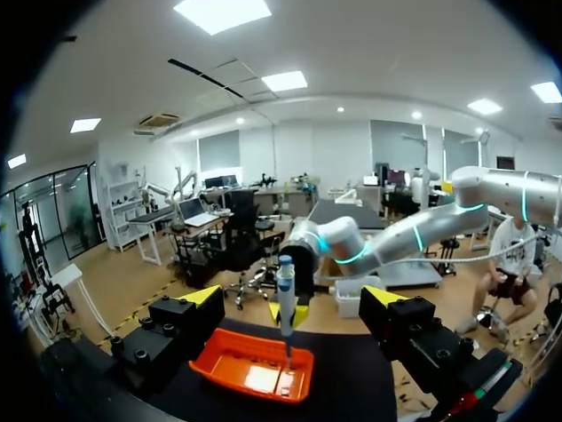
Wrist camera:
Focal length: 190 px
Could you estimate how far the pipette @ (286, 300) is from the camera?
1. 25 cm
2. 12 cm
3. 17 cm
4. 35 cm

1

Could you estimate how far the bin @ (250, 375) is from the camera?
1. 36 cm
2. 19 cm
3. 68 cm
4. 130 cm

1

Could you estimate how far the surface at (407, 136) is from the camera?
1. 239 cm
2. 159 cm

2

